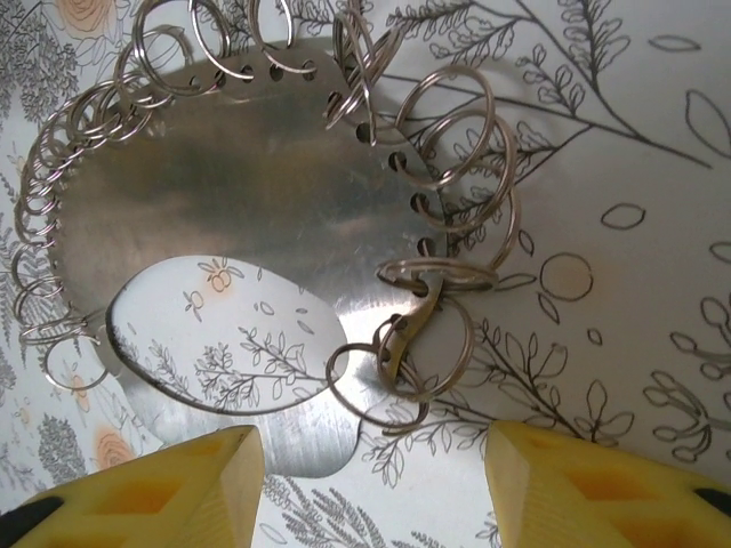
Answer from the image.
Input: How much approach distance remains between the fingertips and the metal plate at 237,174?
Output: 5.1 centimeters.
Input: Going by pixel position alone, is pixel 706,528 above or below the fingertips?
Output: Below.
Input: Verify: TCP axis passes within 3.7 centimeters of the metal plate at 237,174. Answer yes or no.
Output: No.
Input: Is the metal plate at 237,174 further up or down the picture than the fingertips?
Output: Up.
